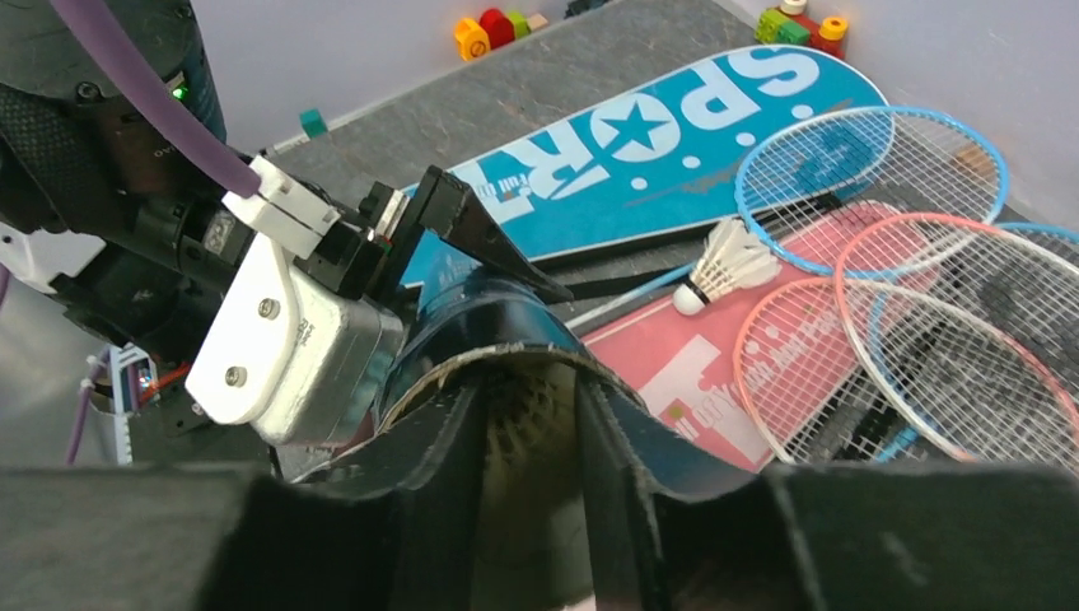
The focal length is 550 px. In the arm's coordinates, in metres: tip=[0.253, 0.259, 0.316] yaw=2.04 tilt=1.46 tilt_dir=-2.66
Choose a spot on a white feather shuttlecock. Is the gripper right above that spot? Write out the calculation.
White feather shuttlecock: pixel (736, 266)
Going straight down, the gripper lands at: (531, 369)
Error right in the image ≈ 0.142 m
Error up in the image ≈ 0.205 m
Image right, in the arm's axes = (cos(yaw), sin(yaw)) = (cos(2.04), sin(2.04)) = (-0.452, 0.892)
Image up, in the arm's axes = (-sin(yaw), cos(yaw)) = (-0.892, -0.452)
Move = error right * image right + error up * image up = 0.142 * (-0.452, 0.892) + 0.205 * (-0.892, -0.452) = (-0.247, 0.034) m
New position = tip + move = (0.253, 0.259) + (-0.247, 0.034) = (0.006, 0.293) m
Distance to move = sqrt((-0.247)^2 + 0.034^2) = 0.249 m
Lined up (within 0.02 m)? 0.249 >= 0.02, so no
